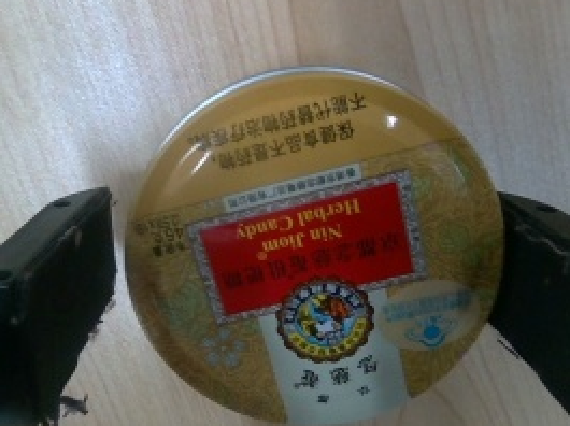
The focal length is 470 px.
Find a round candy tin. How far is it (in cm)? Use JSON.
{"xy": [315, 235], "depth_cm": 8.6}
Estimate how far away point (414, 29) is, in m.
0.098
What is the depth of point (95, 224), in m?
0.083
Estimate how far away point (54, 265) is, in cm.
6.9
